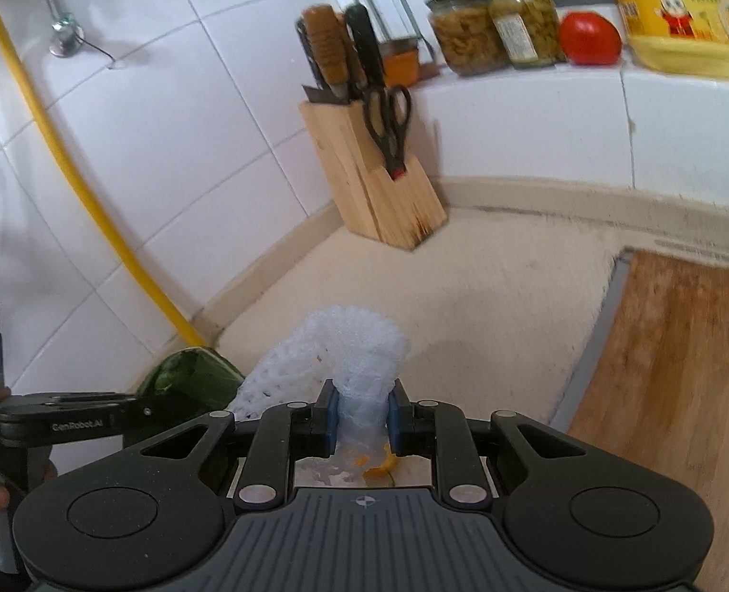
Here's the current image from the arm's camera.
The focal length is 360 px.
Can you tell how far the green leaf at (194, 380) is from the camera (inches)? No need to be exact. 9 in
Tell me which of the spot at (558, 39) and the wooden cutting board at (667, 366) sits nearer to the lens. the wooden cutting board at (667, 366)
What distance is the spot at (367, 499) from the camera at (inches)? No need to be exact. 2 in
